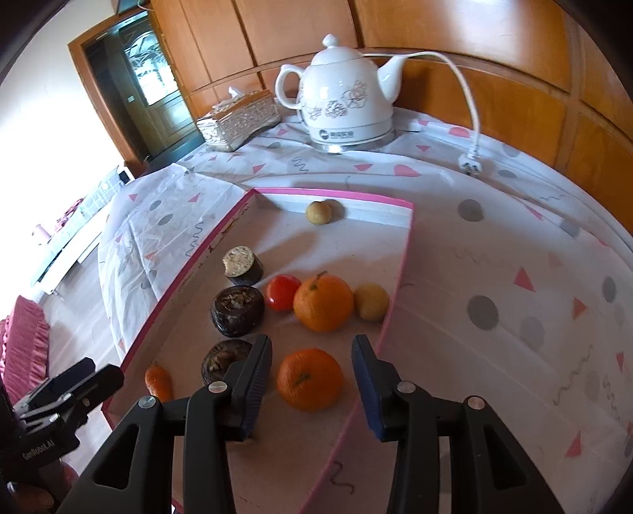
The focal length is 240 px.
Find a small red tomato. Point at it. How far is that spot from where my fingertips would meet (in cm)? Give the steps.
Where the fingertips would meet: at (313, 343), depth ≈ 12.9 cm
Small red tomato: at (282, 288), depth ≈ 17.6 cm
Ahead = object depth - fingertip depth = 17.6 - 12.9 = 4.7 cm
Right of the fingertips ≈ -2.2 cm
Down from the fingertips ≈ -2.8 cm
Straight-line distance = √(ahead² + right² + down²) = √(4.7² + (-2.2)² + (-2.8)²) = 5.9 cm
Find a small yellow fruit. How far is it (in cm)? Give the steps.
Location: (370, 297)
Opposite edges: (371, 282), (371, 321)
Size in pixels = 321 - 282 = 39 px
Real size ≈ 2.6 cm
Distance from the camera = focal length · real size / size in pixels = 240 · 2.6 / 39 = 16.0 cm
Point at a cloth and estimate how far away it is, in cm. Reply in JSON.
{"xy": [513, 306], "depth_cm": 14.7}
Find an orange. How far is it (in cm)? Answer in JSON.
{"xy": [311, 375], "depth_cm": 12.3}
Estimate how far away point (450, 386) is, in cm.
13.0
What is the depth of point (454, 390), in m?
0.13
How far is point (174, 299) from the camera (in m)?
0.20
